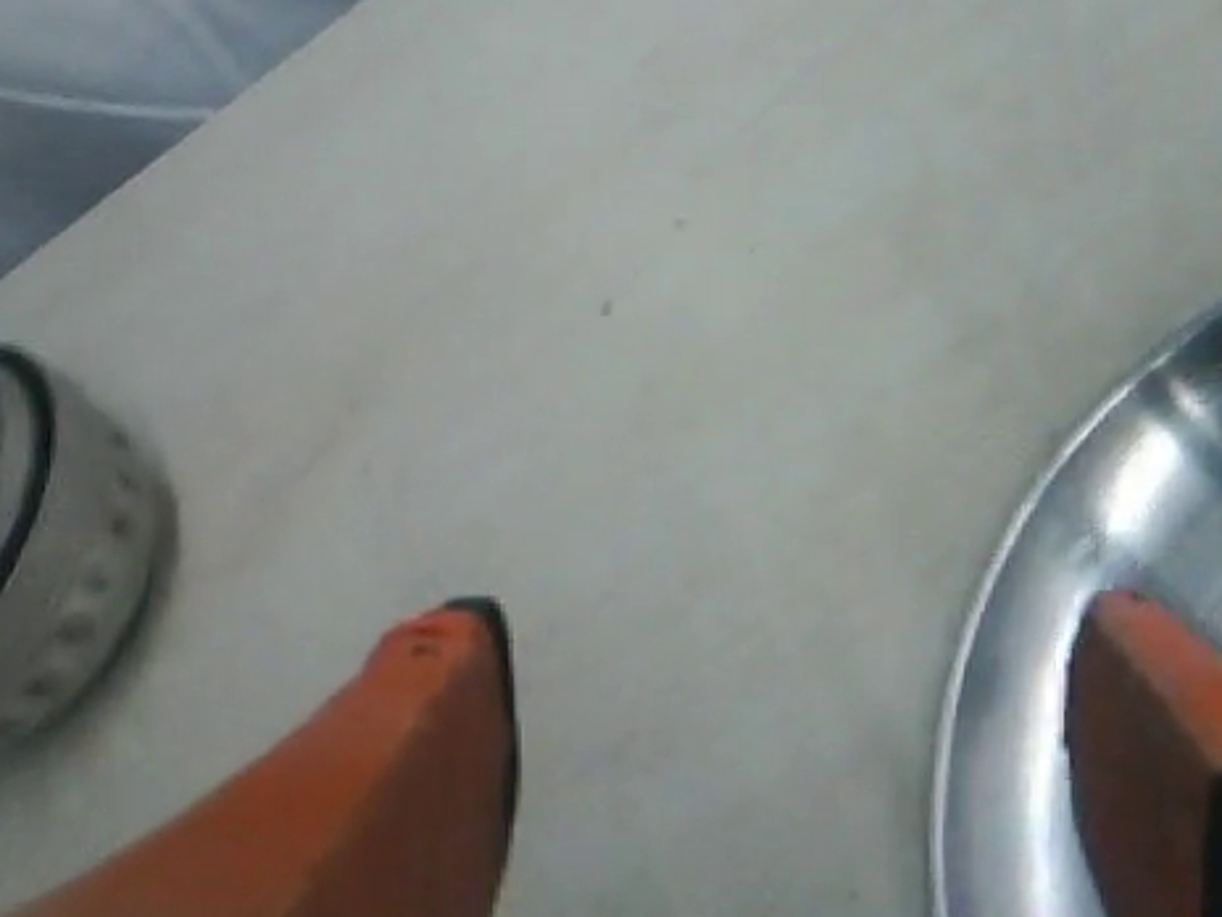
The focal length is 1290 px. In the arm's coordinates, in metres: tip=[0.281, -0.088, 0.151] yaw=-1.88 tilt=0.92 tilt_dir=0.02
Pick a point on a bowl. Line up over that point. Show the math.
Bowl: at (32, 546)
Where the gripper would land: (1127, 883)
Error right in the image ≈ -0.280 m
Error up in the image ≈ 0.093 m
Image right, in the arm's axes = (cos(yaw), sin(yaw)) = (cos(-1.88), sin(-1.88)) = (-0.304, -0.953)
Image up, in the arm's axes = (-sin(yaw), cos(yaw)) = (0.953, -0.304)
Move = error right · image right + error up · image up = -0.280 · (-0.304, -0.953) + 0.093 · (0.953, -0.304) = (0.174, 0.239) m
New position = tip + move = (0.281, -0.088) + (0.174, 0.239) = (0.455, 0.151) m
Length of the move = √(0.174² + 0.239²) = 0.296 m
Lined up already (within 0.02 m)? 0.296 ≥ 0.02, so no
